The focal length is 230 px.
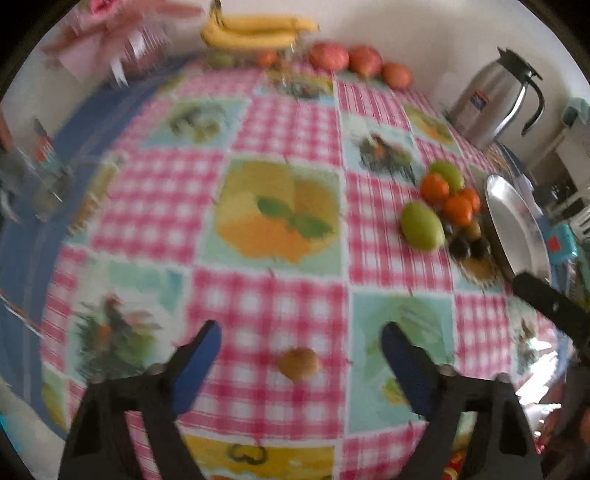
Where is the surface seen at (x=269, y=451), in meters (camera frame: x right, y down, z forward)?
(-0.022, 0.139, 0.121)

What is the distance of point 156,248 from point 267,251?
9.6 centimetres

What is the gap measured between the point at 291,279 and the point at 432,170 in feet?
0.748

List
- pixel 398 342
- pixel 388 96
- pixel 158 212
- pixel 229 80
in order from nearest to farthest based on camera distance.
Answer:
pixel 398 342
pixel 158 212
pixel 229 80
pixel 388 96

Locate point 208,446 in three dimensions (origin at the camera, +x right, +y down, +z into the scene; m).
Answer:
(-0.066, 0.136, 0.114)

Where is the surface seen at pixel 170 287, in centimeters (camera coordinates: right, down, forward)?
(-9.9, 2.1, 15.5)

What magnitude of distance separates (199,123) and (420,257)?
0.296 m

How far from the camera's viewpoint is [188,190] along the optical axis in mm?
188

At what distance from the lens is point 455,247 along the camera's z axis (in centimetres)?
20.5

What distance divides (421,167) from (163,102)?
1.277 ft

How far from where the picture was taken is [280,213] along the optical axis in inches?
7.64

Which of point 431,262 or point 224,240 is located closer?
point 224,240

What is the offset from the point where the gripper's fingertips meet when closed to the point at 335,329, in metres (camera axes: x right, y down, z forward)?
(0.028, 0.018, 0.035)

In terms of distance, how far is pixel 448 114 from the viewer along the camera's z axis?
1.215 feet

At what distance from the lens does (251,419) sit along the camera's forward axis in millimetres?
129

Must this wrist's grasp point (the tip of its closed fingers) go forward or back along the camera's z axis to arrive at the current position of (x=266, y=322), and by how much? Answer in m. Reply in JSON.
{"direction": "forward", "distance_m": 0.029}

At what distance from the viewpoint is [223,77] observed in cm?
27.1

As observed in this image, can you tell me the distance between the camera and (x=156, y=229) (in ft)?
0.555

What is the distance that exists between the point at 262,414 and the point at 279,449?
33mm

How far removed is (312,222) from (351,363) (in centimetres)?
12.2

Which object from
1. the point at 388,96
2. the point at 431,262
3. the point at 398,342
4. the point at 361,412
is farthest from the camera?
the point at 388,96

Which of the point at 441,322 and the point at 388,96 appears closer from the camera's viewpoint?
the point at 441,322

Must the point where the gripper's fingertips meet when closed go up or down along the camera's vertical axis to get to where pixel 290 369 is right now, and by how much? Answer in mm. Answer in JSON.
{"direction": "down", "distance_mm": 34}

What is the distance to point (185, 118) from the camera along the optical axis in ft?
0.734

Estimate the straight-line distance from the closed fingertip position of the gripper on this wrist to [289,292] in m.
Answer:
0.042

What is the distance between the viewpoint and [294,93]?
0.272 meters
